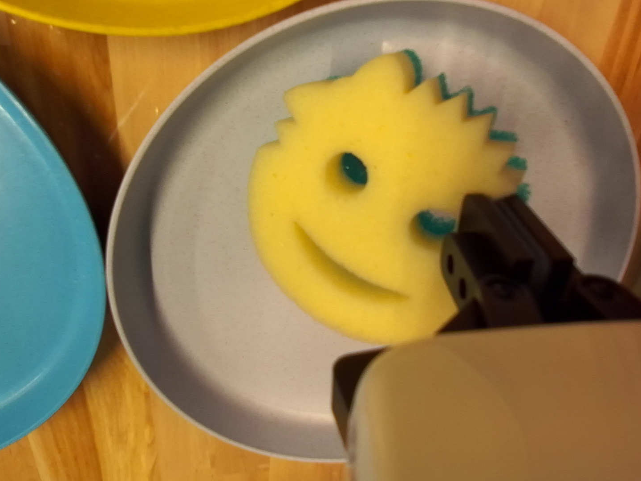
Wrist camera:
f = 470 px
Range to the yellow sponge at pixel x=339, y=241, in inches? about 6.7in
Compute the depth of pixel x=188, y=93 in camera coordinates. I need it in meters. about 0.166m
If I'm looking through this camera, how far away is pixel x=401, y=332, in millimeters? about 176mm
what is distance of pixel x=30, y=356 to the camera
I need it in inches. about 9.2in
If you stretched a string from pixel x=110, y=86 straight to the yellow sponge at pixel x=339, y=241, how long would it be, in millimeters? about 111mm
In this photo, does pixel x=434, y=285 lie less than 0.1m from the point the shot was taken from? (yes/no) no
